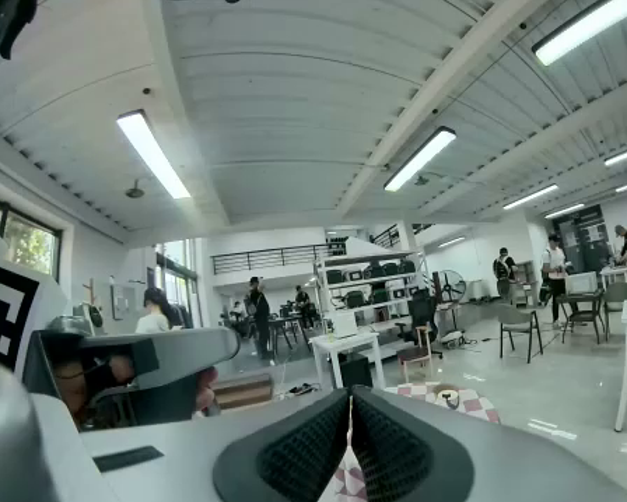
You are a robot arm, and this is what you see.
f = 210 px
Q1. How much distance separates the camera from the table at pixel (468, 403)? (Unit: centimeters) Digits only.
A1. 53.1

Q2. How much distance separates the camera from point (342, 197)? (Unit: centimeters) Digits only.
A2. 352.4

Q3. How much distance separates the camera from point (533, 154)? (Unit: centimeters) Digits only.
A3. 208.9

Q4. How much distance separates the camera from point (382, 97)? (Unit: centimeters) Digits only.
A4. 165.5

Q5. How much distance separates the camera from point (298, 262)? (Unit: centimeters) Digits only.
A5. 619.9

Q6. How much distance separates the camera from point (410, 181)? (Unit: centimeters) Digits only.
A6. 310.4

